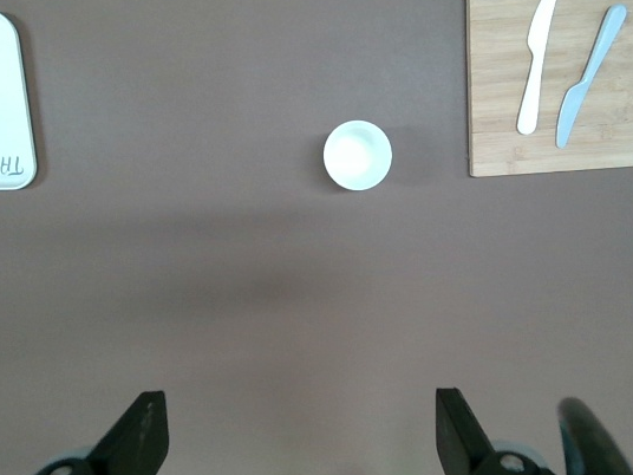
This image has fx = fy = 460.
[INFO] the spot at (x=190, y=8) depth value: 22.0 inches
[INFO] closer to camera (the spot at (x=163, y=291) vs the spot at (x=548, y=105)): the spot at (x=548, y=105)
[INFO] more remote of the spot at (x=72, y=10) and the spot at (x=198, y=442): the spot at (x=198, y=442)
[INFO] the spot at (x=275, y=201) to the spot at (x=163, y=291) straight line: 7.9 inches
